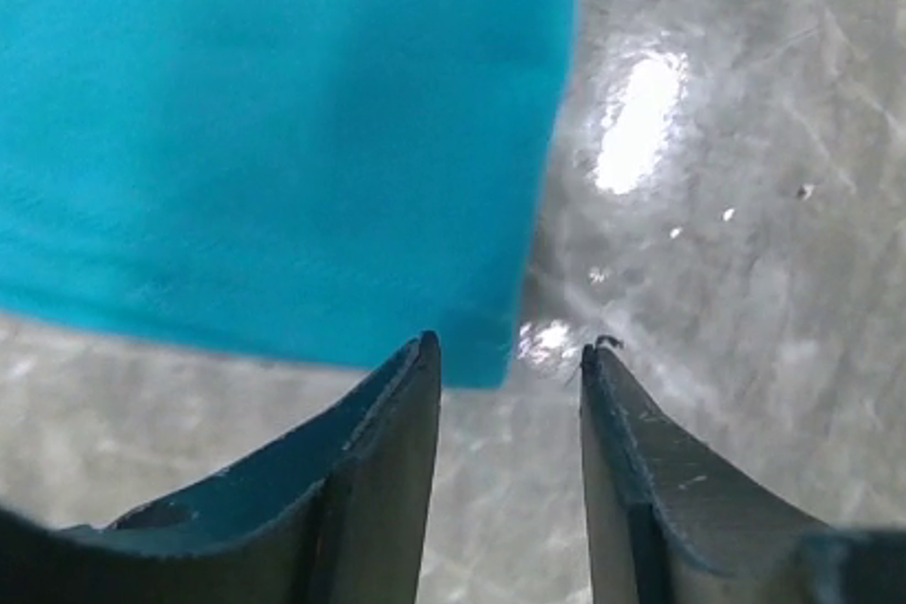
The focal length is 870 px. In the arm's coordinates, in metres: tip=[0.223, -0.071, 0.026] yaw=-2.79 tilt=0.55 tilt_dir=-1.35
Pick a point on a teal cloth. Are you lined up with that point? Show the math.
Teal cloth: at (206, 1)
Going straight down, the gripper lands at: (505, 317)
Gap right in the image ~ -0.049 m
Gap up in the image ~ 0.060 m
Image right, in the arm's axes = (cos(yaw), sin(yaw)) = (cos(-2.79), sin(-2.79)) = (-0.939, -0.344)
Image up, in the arm's axes = (-sin(yaw), cos(yaw)) = (0.344, -0.939)
Move = gap right * image right + gap up * image up = -0.049 * (-0.939, -0.344) + 0.060 * (0.344, -0.939) = (0.067, -0.039) m
New position = tip + move = (0.223, -0.071) + (0.067, -0.039) = (0.290, -0.110) m
Length of the move = sqrt(0.067**2 + (-0.039)**2) = 0.078 m
Lined up (within 0.02 m)? 0.078 >= 0.02, so no
